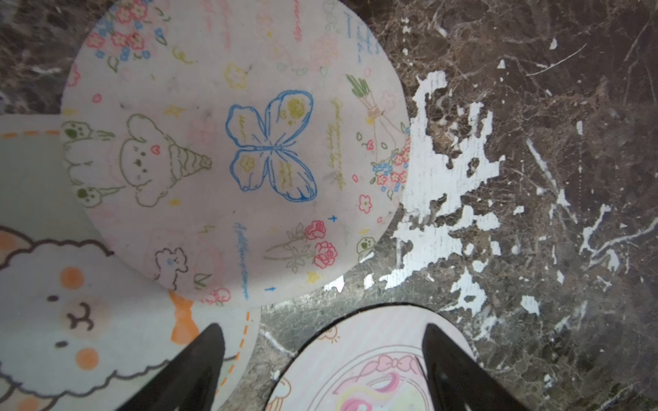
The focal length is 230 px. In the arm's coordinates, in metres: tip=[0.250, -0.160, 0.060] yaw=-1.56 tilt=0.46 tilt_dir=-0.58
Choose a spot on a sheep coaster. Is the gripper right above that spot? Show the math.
Sheep coaster: at (82, 313)
Where the gripper would land: (302, 284)
Offset right in the image ≈ -0.111 m
Offset up in the image ≈ -0.002 m
Image right, in the arm's axes = (cos(yaw), sin(yaw)) = (cos(-1.56), sin(-1.56)) = (0.011, -1.000)
Image up, in the arm's axes = (-sin(yaw), cos(yaw)) = (1.000, 0.011)
Move = offset right * image right + offset up * image up = -0.111 * (0.011, -1.000) + (-0.002) * (1.000, 0.011) = (-0.003, 0.111) m
Target = tip + move = (0.250, -0.160) + (-0.003, 0.111) = (0.247, -0.049) m
Distance to move = sqrt((-0.003)^2 + 0.111^2) = 0.111 m
Lined up (within 0.02 m)? 0.111 >= 0.02, so no
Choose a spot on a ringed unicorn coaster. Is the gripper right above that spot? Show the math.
Ringed unicorn coaster: at (374, 377)
Where the gripper would land: (302, 284)
Offset right in the image ≈ 0.051 m
Offset up in the image ≈ -0.073 m
Image right, in the arm's axes = (cos(yaw), sin(yaw)) = (cos(-1.56), sin(-1.56)) = (0.011, -1.000)
Image up, in the arm's axes = (-sin(yaw), cos(yaw)) = (1.000, 0.011)
Move = offset right * image right + offset up * image up = 0.051 * (0.011, -1.000) + (-0.073) * (1.000, 0.011) = (-0.072, -0.052) m
Target = tip + move = (0.250, -0.160) + (-0.072, -0.052) = (0.178, -0.212) m
Distance to move = sqrt((-0.072)^2 + (-0.052)^2) = 0.089 m
Lined up (within 0.02 m)? 0.089 >= 0.02, so no
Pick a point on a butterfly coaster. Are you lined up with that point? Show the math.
Butterfly coaster: at (235, 153)
Where the gripper would land: (302, 284)
Offset right in the image ≈ -0.035 m
Offset up in the image ≈ 0.073 m
Image right, in the arm's axes = (cos(yaw), sin(yaw)) = (cos(-1.56), sin(-1.56)) = (0.011, -1.000)
Image up, in the arm's axes = (-sin(yaw), cos(yaw)) = (1.000, 0.011)
Move = offset right * image right + offset up * image up = -0.035 * (0.011, -1.000) + 0.073 * (1.000, 0.011) = (0.073, 0.036) m
Target = tip + move = (0.250, -0.160) + (0.073, 0.036) = (0.323, -0.124) m
Distance to move = sqrt(0.073^2 + 0.036^2) = 0.081 m
Lined up (within 0.02 m)? 0.081 >= 0.02, so no
